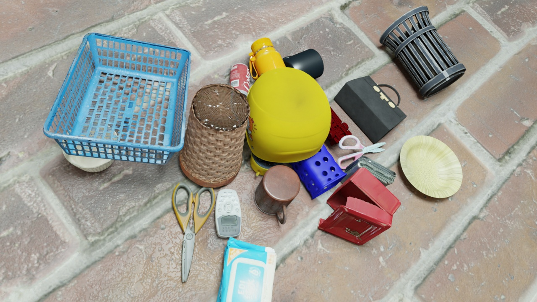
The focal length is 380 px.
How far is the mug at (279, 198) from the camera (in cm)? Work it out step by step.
Edge pixels: (288, 167), (267, 214)
Actual size parallel to the image plane ≈ 12.0 cm
Size in pixels = sqrt((288 - 267)^2 + (214 - 167)^2) = 51 px
Depth = focal length * actual size / size in pixels = 380 * 12.0 / 51 = 89.4 cm
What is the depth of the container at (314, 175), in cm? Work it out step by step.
Edge pixels: (309, 157), (330, 189)
Actual size parallel to the image plane ≈ 9.4 cm
Size in pixels = sqrt((330 - 309)^2 + (189 - 157)^2) = 38 px
Depth = focal length * actual size / size in pixels = 380 * 9.4 / 38 = 94.0 cm
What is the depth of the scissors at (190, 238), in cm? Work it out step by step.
Edge pixels: (183, 183), (183, 282)
Actual size parallel to the image plane ≈ 22.2 cm
Size in pixels = 282 - 183 = 99 px
Depth = focal length * actual size / size in pixels = 380 * 22.2 / 99 = 85.2 cm
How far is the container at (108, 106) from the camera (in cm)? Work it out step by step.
Edge pixels: (46, 118), (184, 133)
Actual size parallel to the image plane ≈ 31.5 cm
Size in pixels = sqrt((184 - 46)^2 + (133 - 118)^2) = 139 px
Depth = focal length * actual size / size in pixels = 380 * 31.5 / 139 = 86.1 cm
